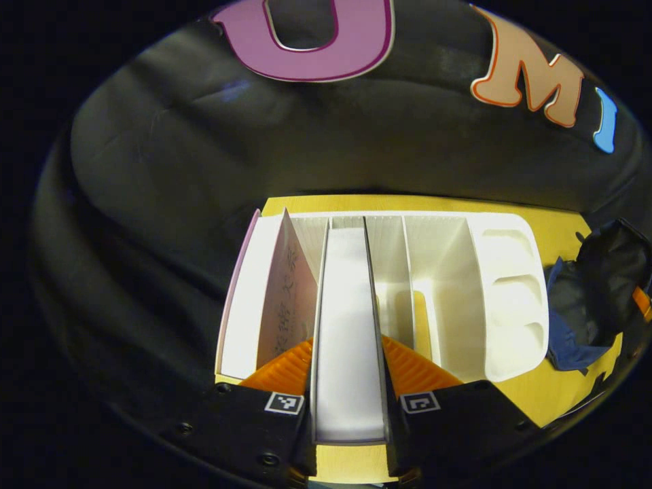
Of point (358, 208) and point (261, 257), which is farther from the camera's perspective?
point (358, 208)

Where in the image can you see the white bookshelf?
(506,299)

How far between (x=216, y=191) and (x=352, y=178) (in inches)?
12.37

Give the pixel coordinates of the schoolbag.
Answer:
(570, 326)

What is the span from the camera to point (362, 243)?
19.1 centimetres

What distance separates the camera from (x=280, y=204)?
53.9 cm

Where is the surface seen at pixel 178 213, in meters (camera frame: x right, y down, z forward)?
(-0.333, -0.079, 0.402)

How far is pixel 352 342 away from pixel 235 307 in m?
0.089

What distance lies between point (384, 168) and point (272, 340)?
1.384 feet

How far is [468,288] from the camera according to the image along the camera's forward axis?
220 mm

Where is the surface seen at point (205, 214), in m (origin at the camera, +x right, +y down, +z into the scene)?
(-0.286, -0.079, 0.455)

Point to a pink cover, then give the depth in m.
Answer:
(288, 285), 0.203 m

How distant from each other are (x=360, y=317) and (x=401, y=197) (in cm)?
46.0

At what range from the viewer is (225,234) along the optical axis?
52.8cm

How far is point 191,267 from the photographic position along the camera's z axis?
1.712ft

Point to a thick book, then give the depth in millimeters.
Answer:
(348, 285), 157 millimeters

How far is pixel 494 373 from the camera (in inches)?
5.29

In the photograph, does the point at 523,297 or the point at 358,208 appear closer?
the point at 523,297

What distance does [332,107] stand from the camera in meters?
0.301

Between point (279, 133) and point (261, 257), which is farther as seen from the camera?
point (279, 133)

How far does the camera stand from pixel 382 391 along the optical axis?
80 mm
